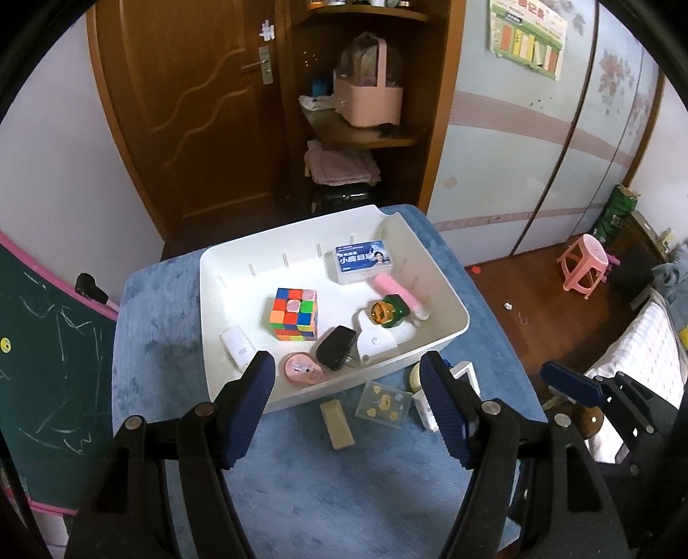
Prompt: Depth of the blue-and-white box @ (x=363, y=260) from the viewer?
Response: Approximately 16.1 in.

Prompt: please estimate depth for the surface at (x=504, y=226)
Response: Approximately 43.8 in.

Prompt: Is the wooden door @ (x=193, y=108) further away from the camera than the surface at (x=534, y=102)? Reply YES or NO.
Response: YES.

